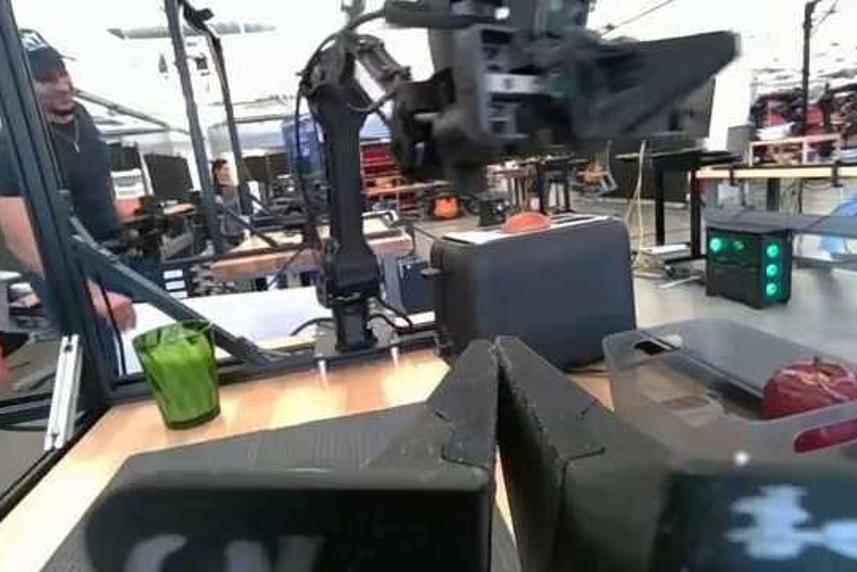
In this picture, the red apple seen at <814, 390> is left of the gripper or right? Right.
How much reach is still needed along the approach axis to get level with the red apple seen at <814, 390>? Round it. 22cm.
